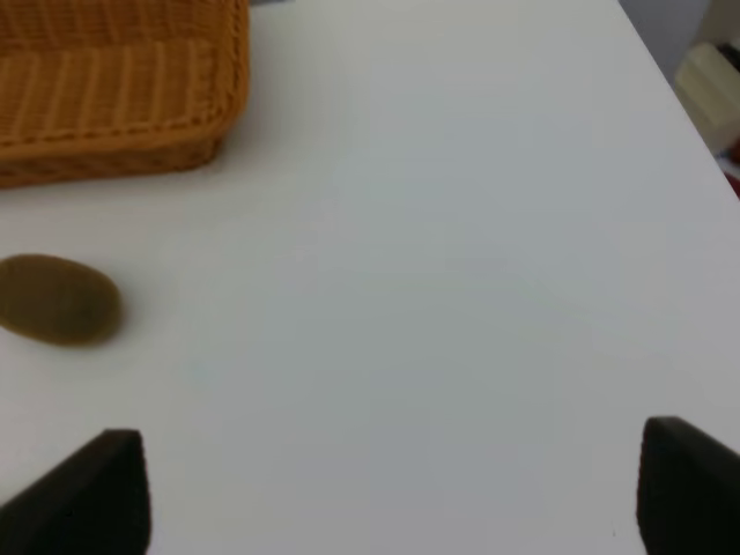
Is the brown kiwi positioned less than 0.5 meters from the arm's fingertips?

yes

